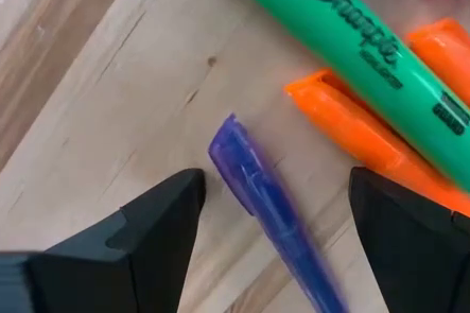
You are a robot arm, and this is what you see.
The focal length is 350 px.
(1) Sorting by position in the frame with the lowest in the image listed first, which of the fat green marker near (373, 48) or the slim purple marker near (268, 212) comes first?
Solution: The slim purple marker.
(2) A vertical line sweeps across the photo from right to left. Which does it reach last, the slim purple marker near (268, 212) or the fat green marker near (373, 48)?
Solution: The slim purple marker.
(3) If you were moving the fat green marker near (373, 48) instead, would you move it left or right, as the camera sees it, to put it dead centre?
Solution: Left.
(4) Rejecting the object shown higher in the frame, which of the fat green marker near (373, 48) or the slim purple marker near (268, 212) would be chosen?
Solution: The slim purple marker.
